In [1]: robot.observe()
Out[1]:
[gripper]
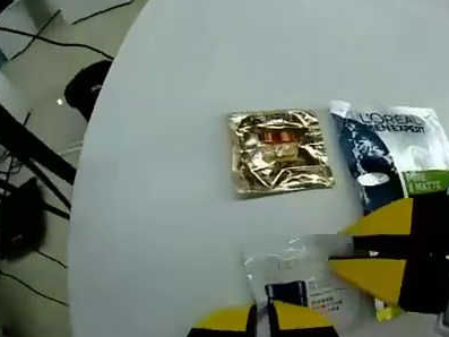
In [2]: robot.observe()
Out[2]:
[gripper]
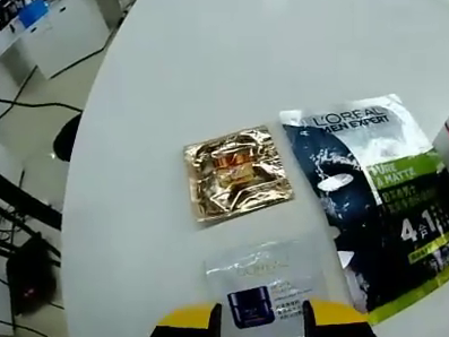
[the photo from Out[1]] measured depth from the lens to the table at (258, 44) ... 19 centimeters
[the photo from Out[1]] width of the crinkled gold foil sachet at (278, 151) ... 6 centimeters
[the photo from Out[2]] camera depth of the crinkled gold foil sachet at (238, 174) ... 16 centimeters
